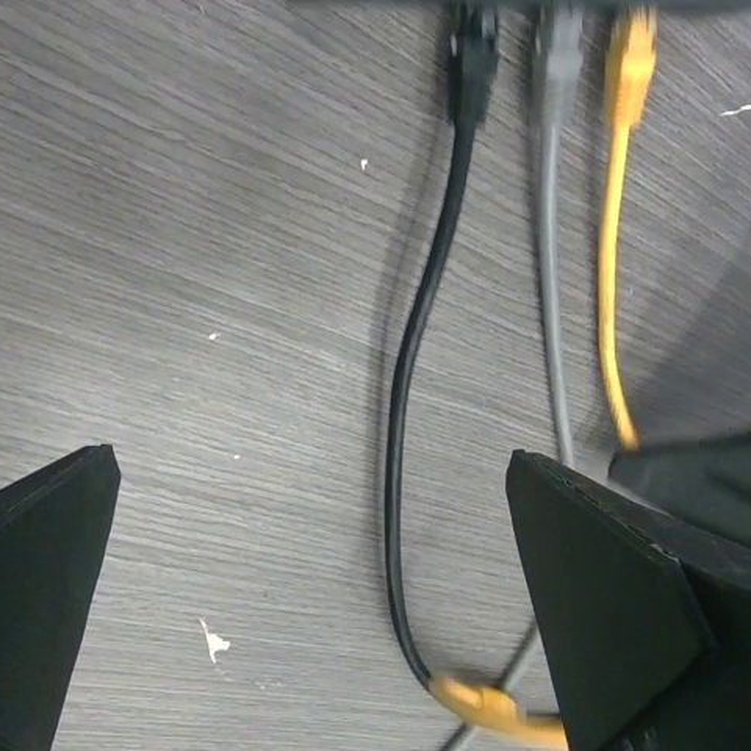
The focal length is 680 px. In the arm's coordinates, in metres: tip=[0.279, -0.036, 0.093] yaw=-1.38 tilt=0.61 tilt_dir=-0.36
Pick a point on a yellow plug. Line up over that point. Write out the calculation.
Yellow plug: pixel (481, 704)
Spot straight below the gripper: (224, 348)
Offset right in the image: about 0.116 m
Offset up in the image: about -0.196 m
Image right, in the arm's axes = (cos(yaw), sin(yaw)) = (cos(-1.38), sin(-1.38)) = (0.190, -0.982)
Image up, in the arm's axes = (-sin(yaw), cos(yaw)) = (0.982, 0.190)
Move = offset right * image right + offset up * image up = 0.116 * (0.190, -0.982) + (-0.196) * (0.982, 0.190) = (-0.170, -0.151) m
New position = tip + move = (0.279, -0.036) + (-0.170, -0.151) = (0.109, -0.187) m
Distance to move = sqrt((-0.170)^2 + (-0.151)^2) = 0.227 m
Already lined up (within 0.02 m)? 0.227 >= 0.02, so no
